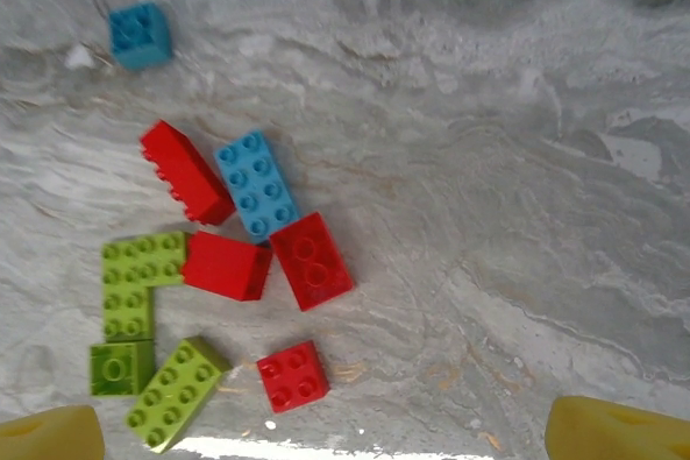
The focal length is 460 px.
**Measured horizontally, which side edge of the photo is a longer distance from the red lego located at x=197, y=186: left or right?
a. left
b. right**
b

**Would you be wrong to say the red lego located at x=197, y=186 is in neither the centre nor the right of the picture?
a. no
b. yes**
a

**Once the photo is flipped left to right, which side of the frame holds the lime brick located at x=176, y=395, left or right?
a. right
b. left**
a

